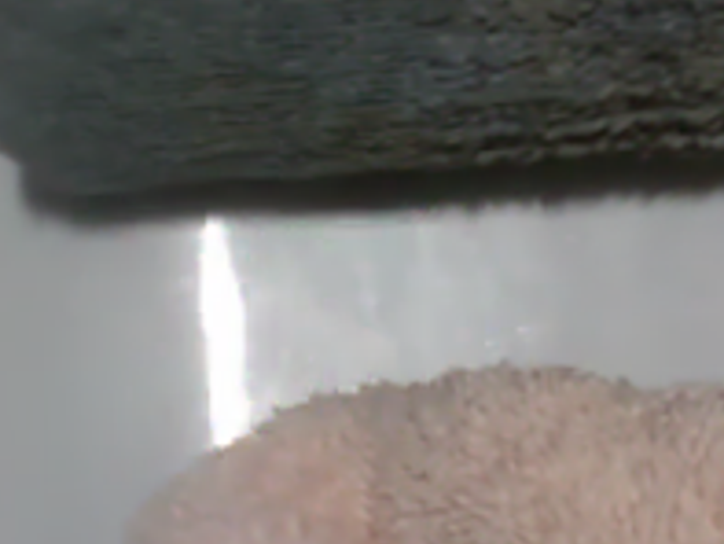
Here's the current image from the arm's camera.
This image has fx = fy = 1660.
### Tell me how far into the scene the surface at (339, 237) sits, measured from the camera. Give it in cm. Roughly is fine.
24 cm

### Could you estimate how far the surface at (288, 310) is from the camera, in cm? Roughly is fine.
24 cm

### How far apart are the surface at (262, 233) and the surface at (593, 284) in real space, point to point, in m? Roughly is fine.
0.05 m

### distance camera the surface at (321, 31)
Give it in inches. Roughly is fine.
8 in

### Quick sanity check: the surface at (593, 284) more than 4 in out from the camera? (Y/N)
Y

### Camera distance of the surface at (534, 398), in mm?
163 mm

